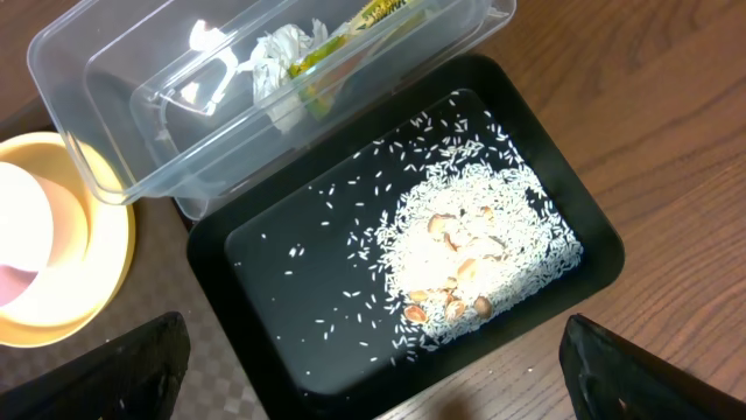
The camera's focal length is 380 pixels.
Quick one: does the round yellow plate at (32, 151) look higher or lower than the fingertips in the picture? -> higher
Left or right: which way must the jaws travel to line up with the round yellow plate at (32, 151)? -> left
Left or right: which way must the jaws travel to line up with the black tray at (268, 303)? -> left
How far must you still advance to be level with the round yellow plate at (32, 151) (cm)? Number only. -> 27
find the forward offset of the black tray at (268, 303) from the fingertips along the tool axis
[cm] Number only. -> 18
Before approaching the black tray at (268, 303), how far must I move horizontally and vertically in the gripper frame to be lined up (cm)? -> left 8 and down 13
